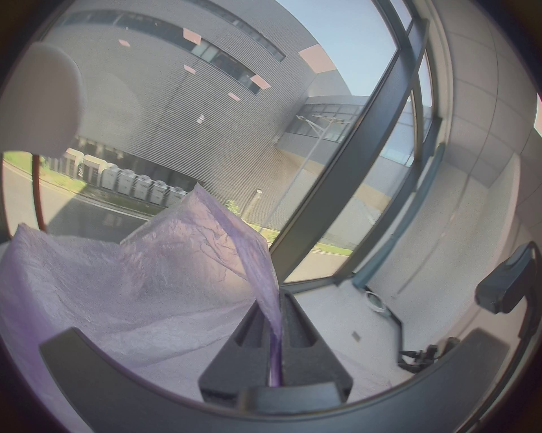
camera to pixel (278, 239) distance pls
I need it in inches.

29.7 in from the camera.

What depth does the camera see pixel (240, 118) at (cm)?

It's 43.0 cm away.

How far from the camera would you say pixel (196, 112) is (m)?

Roughly 0.358 m from the viewpoint.

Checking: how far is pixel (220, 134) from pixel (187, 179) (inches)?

About 7.4 in, straight-line.

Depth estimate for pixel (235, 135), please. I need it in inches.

It's 17.8 in away.

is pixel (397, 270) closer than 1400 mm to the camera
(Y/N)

N

